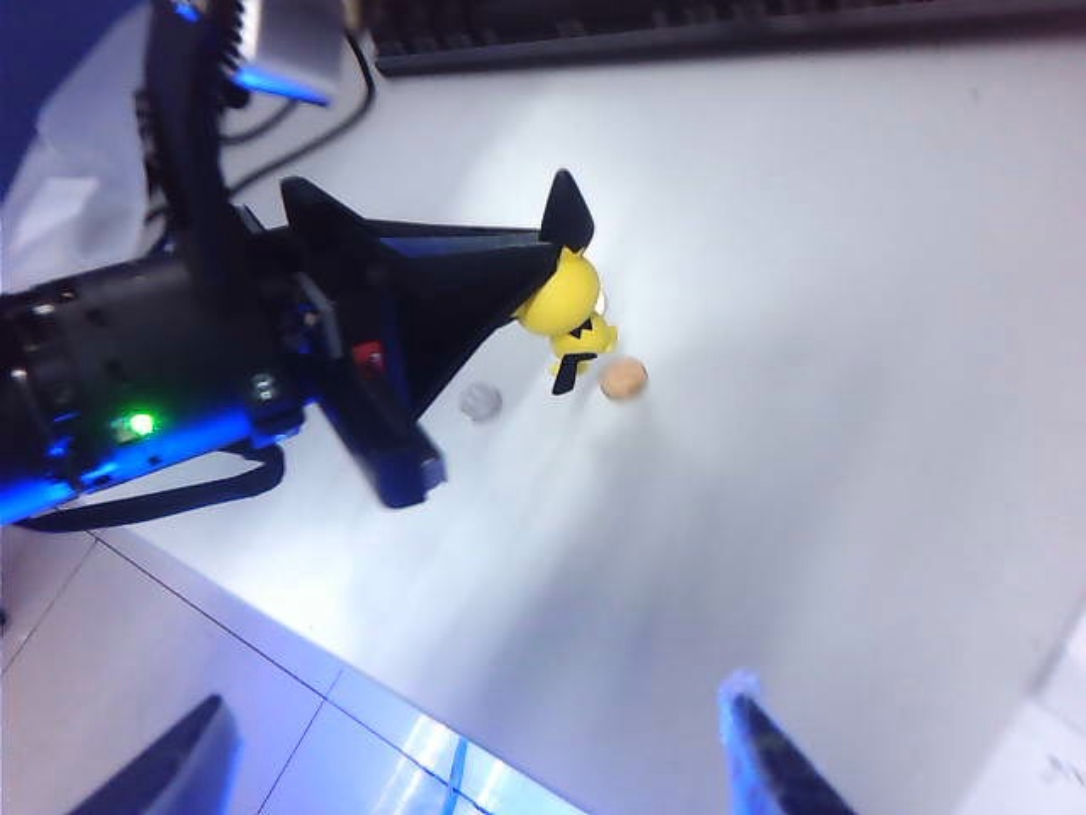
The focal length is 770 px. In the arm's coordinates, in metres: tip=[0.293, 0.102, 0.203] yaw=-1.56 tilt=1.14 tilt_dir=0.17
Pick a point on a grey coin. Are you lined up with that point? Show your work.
Grey coin: pixel (481, 401)
Spot straight below the gripper: below the image
Gap right in the image ~ -0.085 m
Gap up in the image ~ 0.164 m
Image right, in the arm's axes = (cos(yaw), sin(yaw)) = (cos(-1.56), sin(-1.56)) = (0.011, -1.000)
Image up, in the arm's axes = (-sin(yaw), cos(yaw)) = (1.000, 0.011)
Move = gap right * image right + gap up * image up = -0.085 * (0.011, -1.000) + 0.164 * (1.000, 0.011) = (0.163, 0.087) m
Target = tip + move = (0.293, 0.102) + (0.163, 0.087) = (0.456, 0.189) m
Length of the move = sqrt(0.163**2 + 0.087**2) = 0.185 m
Lined up (within 0.02 m)? 0.185 >= 0.02, so no
